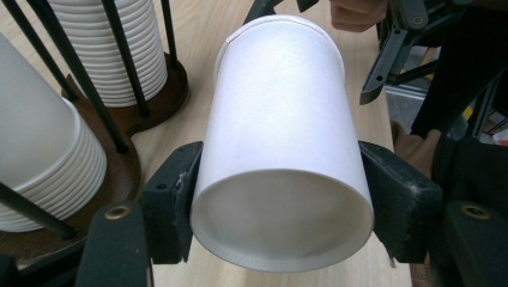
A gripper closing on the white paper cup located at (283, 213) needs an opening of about 47 millimetres.
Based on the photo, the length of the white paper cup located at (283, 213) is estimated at 93 millimetres.
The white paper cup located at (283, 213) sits 75 millimetres from the camera.
